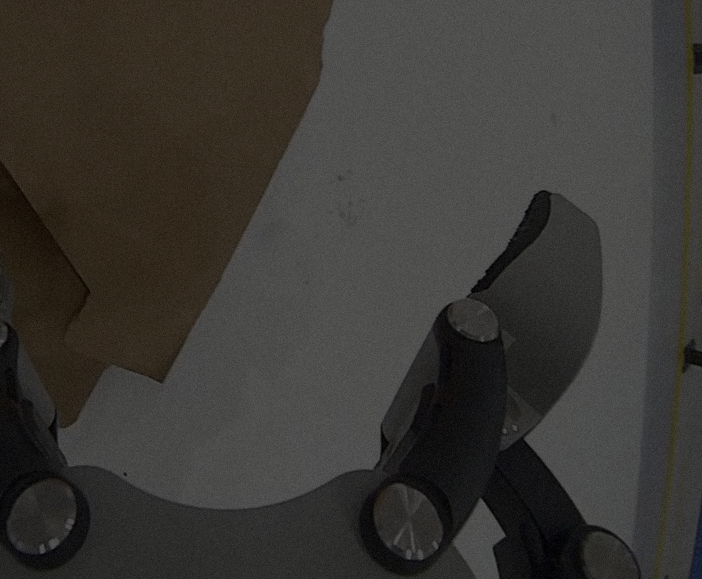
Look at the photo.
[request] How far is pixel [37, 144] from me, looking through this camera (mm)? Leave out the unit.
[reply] 119
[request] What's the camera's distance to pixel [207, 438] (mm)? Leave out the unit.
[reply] 191
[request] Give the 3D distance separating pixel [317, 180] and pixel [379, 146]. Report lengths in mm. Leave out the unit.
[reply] 38
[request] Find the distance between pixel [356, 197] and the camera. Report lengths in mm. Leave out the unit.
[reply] 216
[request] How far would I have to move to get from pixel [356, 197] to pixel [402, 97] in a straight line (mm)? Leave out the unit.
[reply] 53
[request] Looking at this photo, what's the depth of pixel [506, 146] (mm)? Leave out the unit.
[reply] 283
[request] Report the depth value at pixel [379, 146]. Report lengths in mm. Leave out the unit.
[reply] 219
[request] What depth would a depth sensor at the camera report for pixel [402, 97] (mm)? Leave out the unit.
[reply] 223
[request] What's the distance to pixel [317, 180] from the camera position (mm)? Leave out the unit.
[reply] 200
